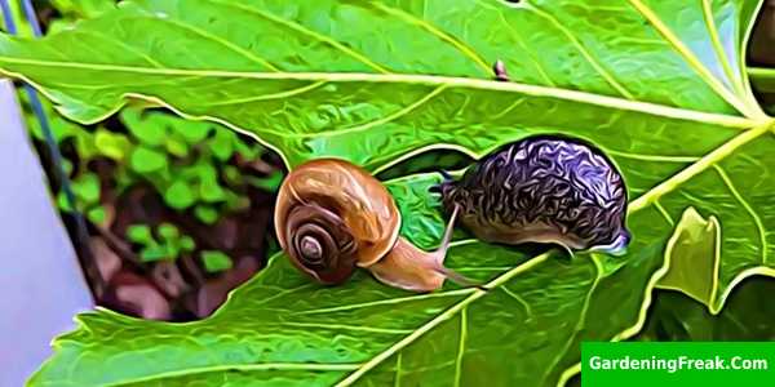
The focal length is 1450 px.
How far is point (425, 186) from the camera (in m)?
0.241
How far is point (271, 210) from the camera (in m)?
0.241
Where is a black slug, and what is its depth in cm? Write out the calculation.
Position in the image: (544, 196)
Endpoints: (441, 187), (625, 203)
Apparent size = √((625 - 441)² + (203 - 187)²) = 185 px
True size ≈ 3.0 cm
Distance = focal length × true size / apparent size = 1450 × 3.0 / 185 = 23.5 cm
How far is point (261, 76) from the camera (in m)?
0.242
